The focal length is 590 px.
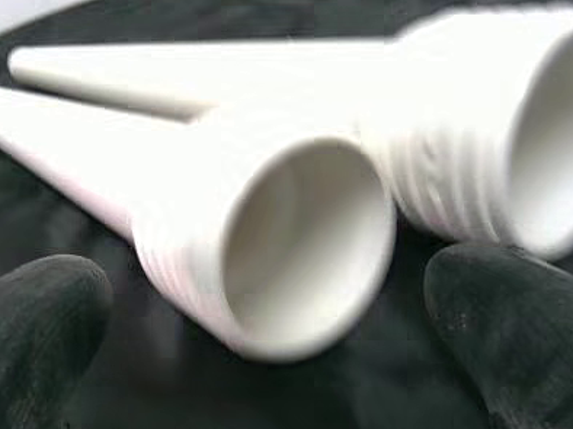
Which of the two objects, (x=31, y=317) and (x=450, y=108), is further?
(x=450, y=108)

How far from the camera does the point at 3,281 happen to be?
0.077 metres

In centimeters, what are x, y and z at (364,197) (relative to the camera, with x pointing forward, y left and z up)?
(12.4, -1.6, 0.4)

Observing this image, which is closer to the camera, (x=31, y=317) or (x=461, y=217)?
(x=31, y=317)

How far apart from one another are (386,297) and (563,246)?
35 mm

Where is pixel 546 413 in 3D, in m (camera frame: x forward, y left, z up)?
(0.074, -0.031, -0.024)

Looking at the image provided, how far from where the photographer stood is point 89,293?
88mm

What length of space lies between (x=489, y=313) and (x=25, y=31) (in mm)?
468

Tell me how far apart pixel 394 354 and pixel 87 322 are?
6.1 cm

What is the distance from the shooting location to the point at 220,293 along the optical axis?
0.097 meters

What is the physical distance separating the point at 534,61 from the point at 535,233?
0.033m

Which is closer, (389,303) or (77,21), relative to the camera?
(389,303)

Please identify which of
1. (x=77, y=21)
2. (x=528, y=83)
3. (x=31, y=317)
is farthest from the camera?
(x=77, y=21)

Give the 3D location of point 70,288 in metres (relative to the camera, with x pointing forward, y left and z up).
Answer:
(0.082, 0.031, -0.011)

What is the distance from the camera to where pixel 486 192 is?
106 millimetres

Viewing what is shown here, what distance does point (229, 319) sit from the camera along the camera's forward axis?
10.1cm

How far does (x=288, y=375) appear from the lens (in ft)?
0.397

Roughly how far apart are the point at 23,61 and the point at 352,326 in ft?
0.957

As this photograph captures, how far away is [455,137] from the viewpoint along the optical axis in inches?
4.32

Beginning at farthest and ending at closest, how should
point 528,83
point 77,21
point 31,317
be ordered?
1. point 77,21
2. point 528,83
3. point 31,317

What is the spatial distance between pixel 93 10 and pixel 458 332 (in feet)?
1.562

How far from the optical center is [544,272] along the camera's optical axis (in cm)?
8.2

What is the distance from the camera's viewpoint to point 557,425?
0.073 meters
